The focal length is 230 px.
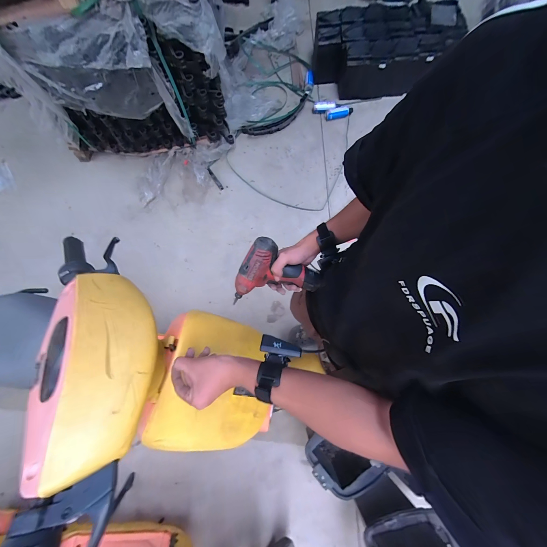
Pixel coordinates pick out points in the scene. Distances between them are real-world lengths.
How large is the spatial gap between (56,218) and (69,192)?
7.10 inches

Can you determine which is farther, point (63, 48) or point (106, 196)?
point (106, 196)

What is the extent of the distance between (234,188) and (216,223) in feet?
0.92

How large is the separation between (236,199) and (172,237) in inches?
17.96

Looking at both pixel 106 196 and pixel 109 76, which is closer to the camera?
pixel 109 76

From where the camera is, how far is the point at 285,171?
5.071ft

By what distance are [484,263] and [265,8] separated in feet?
8.73

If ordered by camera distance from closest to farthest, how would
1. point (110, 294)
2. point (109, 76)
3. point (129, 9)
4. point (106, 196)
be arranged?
point (110, 294)
point (129, 9)
point (109, 76)
point (106, 196)

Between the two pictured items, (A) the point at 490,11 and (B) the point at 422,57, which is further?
(B) the point at 422,57

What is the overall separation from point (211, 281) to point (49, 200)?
104.2 centimetres

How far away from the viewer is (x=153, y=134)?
4.557 ft

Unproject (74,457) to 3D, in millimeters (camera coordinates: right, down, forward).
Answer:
(-217, 201, 256)

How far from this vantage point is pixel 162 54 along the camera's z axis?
3.052 feet

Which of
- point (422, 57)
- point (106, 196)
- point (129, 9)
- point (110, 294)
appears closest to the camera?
point (110, 294)

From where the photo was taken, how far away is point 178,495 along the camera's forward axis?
3.670 feet

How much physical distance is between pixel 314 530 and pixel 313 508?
79 mm

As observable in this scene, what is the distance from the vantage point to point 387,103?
1.42 m

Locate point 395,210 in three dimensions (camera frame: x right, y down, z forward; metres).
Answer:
(0.132, -0.069, 0.255)

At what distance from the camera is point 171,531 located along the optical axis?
93.9cm

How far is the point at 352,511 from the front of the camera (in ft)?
3.70

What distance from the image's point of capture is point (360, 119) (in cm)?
145.4

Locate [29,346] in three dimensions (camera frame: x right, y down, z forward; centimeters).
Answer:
(-68.4, 20.4, 65.9)

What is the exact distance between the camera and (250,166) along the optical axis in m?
1.58
